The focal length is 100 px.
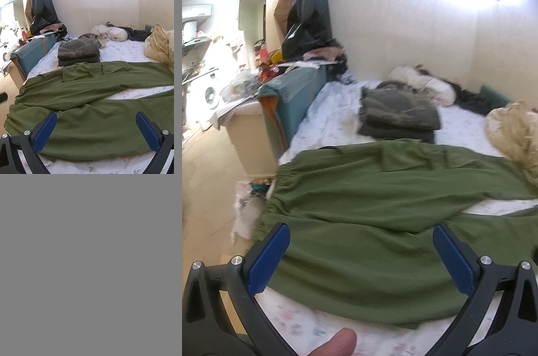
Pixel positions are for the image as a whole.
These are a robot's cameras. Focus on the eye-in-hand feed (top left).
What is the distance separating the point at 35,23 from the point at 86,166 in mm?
1294

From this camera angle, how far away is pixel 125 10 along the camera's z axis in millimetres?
1170

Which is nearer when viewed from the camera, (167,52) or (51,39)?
(167,52)

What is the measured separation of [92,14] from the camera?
4.115 feet

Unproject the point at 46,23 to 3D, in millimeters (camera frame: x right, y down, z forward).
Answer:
(-535, -775, 912)

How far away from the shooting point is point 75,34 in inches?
58.06

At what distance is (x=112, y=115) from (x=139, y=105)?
4.30 inches

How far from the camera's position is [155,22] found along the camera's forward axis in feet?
2.96

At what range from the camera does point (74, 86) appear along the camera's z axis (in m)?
0.45

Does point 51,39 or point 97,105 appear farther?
point 51,39

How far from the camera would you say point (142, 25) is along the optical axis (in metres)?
1.24

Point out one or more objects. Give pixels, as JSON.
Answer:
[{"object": "flowered sheet", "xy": [115, 172]}]

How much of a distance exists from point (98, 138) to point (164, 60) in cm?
65.5

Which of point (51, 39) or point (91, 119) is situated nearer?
point (91, 119)

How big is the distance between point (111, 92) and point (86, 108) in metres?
0.13

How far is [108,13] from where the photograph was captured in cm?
123.2

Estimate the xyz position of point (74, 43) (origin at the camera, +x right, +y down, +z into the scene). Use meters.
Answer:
(-0.088, -0.294, 0.591)

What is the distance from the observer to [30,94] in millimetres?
413
